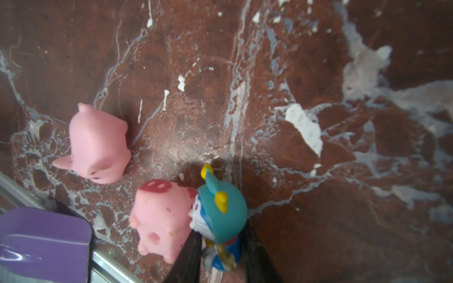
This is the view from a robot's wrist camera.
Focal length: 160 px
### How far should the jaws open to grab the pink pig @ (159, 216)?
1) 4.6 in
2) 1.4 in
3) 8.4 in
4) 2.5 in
2

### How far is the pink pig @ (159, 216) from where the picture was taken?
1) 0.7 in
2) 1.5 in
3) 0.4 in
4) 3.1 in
4

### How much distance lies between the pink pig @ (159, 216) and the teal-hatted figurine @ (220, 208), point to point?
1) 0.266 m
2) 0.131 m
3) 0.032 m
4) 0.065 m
3

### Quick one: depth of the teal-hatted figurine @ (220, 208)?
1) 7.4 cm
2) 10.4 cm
1

